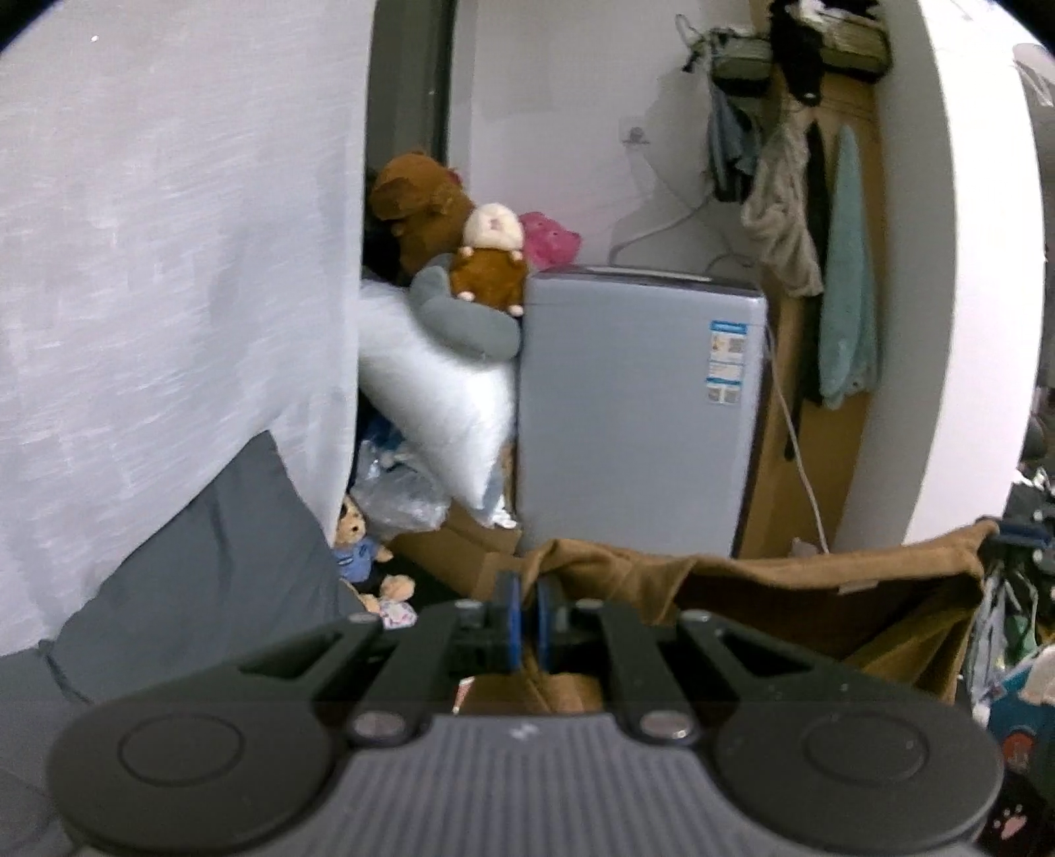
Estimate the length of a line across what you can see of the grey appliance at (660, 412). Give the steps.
Actual size ≈ 45.7 cm
Edge pixels: (518, 406), (756, 417)
Size in pixels = √((756 - 518)² + (417 - 406)²) = 238 px
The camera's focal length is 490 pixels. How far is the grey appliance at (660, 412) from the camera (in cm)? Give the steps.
Depth = focal length × actual size / size in pixels = 490 × 45.7 / 238 = 94.1 cm
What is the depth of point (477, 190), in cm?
122.0
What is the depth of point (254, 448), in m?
0.697
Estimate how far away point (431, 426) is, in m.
0.913
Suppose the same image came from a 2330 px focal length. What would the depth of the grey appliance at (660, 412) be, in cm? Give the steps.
Depth = focal length × actual size / size in pixels = 2330 × 45.7 / 238 = 447.4 cm
